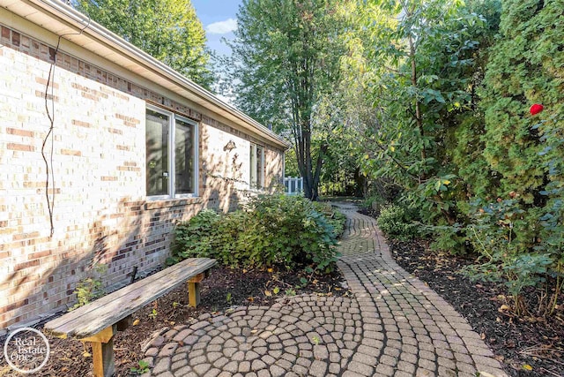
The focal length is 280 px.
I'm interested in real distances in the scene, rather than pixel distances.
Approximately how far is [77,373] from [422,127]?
214 inches

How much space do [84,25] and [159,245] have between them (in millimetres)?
3140

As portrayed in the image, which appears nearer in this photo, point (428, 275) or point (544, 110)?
point (544, 110)

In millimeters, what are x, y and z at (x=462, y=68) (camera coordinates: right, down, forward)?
(3027, -2013, 4676)

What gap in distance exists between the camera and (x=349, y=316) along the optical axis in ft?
9.72

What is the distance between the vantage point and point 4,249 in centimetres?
256

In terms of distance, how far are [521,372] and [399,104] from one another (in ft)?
12.8

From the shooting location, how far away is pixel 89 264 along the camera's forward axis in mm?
3404

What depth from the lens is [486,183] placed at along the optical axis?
4055 millimetres

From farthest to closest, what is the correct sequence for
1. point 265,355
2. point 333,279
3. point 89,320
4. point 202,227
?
1. point 202,227
2. point 333,279
3. point 265,355
4. point 89,320

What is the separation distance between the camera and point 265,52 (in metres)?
13.8

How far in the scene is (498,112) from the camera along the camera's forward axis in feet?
12.0

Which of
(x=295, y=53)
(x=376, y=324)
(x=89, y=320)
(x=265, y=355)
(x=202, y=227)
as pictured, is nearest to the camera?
(x=89, y=320)

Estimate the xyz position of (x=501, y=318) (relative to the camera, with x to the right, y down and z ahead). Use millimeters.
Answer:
(2216, 1306, 2807)

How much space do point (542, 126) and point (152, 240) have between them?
17.1ft

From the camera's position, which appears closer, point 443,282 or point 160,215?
point 443,282

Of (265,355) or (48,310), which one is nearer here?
(265,355)

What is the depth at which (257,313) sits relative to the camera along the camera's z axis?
3016 mm

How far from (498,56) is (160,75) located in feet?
15.7

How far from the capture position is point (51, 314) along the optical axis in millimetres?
2908

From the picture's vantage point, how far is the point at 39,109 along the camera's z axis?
2.87 metres

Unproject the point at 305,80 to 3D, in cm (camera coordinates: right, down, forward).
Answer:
(113, -521, 1348)

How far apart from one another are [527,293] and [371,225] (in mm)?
5292
